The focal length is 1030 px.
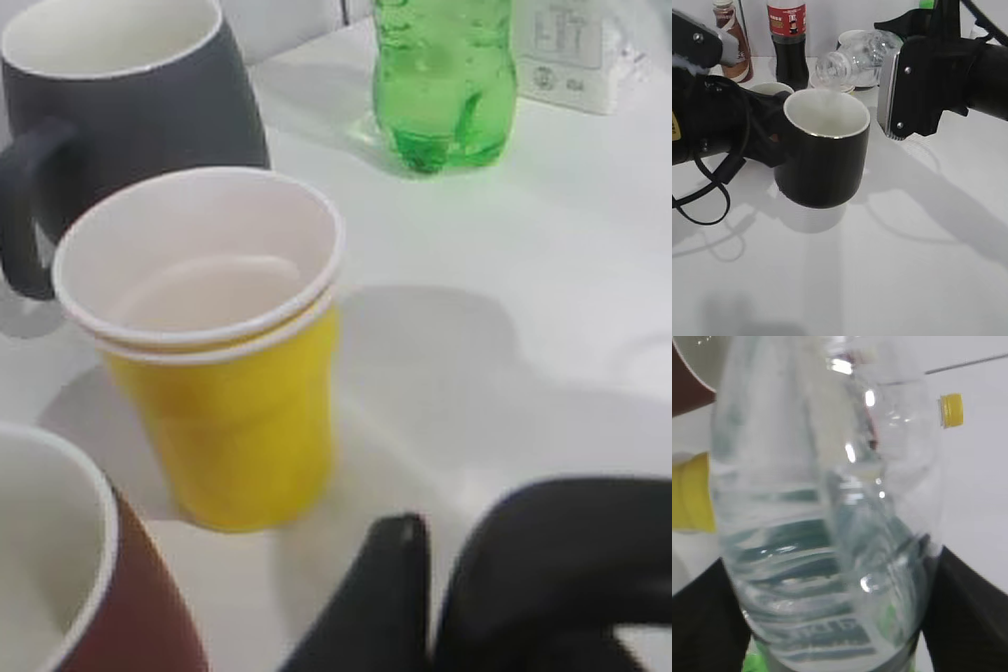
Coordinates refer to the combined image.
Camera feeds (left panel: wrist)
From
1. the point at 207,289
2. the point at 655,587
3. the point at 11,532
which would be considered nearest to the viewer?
the point at 655,587

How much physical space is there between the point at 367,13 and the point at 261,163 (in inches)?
7.63

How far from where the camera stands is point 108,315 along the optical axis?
0.849 ft

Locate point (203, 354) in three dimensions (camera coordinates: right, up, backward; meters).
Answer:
(-0.030, -0.004, -0.243)

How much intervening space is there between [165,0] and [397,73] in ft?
0.308

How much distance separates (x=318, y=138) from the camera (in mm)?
467

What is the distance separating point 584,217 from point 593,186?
23mm

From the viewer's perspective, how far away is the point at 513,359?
342mm

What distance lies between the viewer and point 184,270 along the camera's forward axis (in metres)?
0.287

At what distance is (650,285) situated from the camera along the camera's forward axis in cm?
36.5

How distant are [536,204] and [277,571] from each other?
0.639 feet

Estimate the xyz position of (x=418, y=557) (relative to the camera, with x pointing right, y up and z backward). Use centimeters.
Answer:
(0.8, -2.2, -10.5)

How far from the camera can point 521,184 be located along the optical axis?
422mm

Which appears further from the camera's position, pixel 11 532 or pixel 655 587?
pixel 11 532

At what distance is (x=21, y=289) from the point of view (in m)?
0.352

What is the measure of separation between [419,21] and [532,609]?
1.156 ft

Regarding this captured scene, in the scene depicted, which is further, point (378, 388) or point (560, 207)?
point (560, 207)

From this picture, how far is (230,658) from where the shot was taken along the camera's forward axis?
268 millimetres

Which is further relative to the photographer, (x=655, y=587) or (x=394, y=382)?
(x=394, y=382)

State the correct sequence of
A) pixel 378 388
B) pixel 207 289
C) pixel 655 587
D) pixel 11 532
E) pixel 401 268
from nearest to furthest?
pixel 655 587 → pixel 11 532 → pixel 207 289 → pixel 378 388 → pixel 401 268

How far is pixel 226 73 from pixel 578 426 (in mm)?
184

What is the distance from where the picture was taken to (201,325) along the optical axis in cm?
26.7

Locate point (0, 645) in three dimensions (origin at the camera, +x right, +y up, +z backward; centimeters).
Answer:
(-7.8, -7.2, -25.4)
